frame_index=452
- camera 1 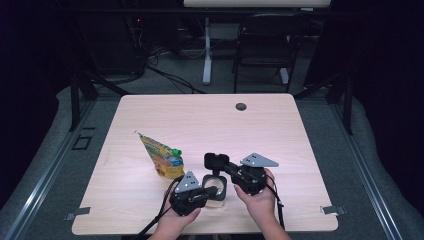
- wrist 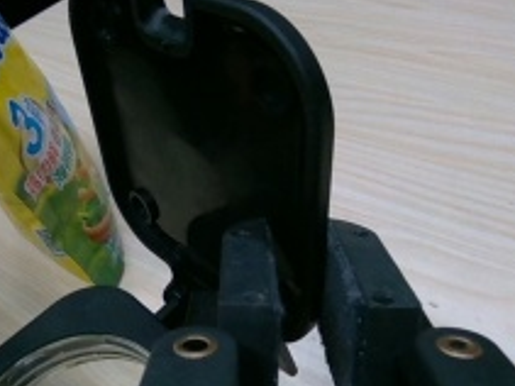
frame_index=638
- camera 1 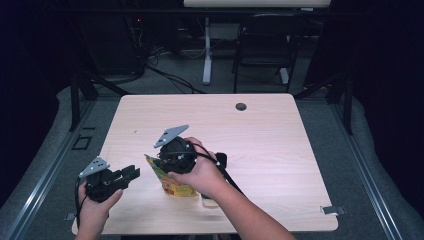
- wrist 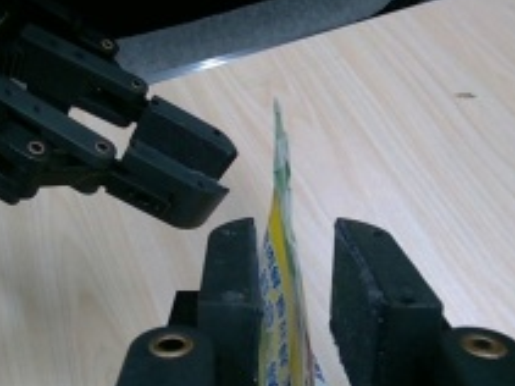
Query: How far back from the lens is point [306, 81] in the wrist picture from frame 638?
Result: 0.420 metres
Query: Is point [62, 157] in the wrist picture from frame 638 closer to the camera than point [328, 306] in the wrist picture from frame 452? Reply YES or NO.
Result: NO
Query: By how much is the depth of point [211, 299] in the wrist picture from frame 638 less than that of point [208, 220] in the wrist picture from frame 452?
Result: 0.042 metres
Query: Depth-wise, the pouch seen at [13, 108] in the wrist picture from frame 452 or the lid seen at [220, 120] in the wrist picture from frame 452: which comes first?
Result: the lid
